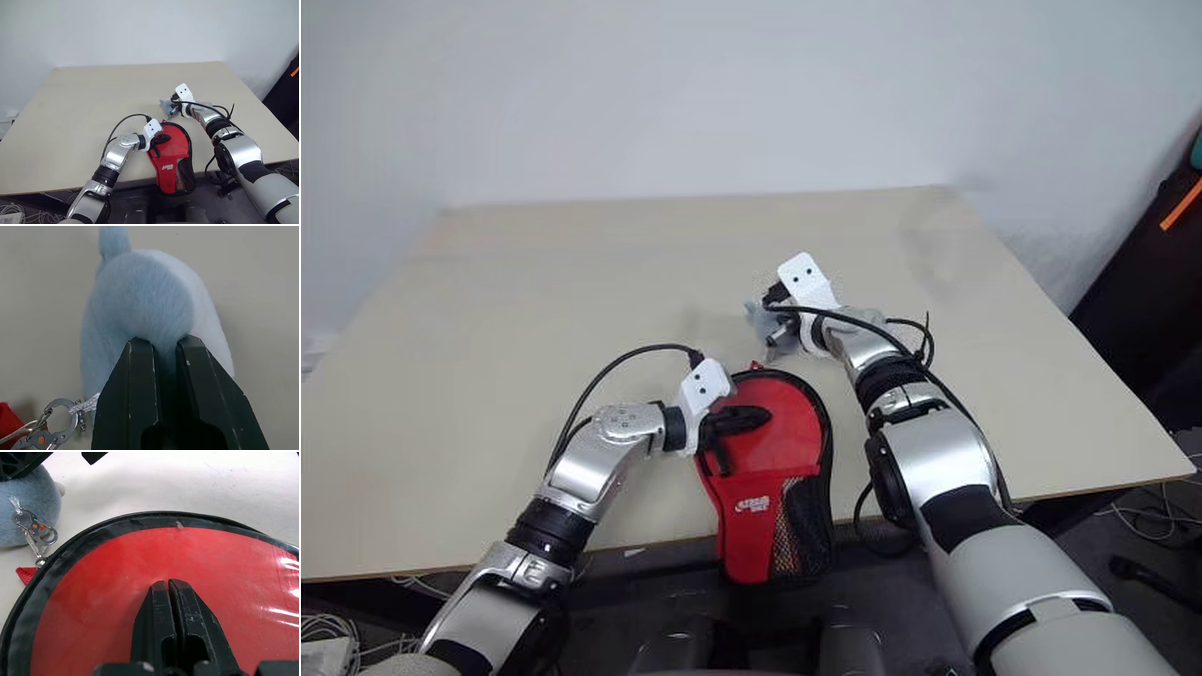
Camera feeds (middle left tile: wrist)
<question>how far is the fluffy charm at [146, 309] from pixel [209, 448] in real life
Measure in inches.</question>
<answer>~1.6 in.</answer>
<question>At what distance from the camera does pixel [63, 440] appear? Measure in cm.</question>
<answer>~13.4 cm.</answer>
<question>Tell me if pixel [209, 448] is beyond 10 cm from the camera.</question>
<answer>No.</answer>
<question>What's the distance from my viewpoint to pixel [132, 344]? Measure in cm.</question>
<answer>~8.0 cm.</answer>
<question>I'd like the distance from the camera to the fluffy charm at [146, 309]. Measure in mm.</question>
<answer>~86 mm.</answer>
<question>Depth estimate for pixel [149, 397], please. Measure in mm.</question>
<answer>~66 mm.</answer>
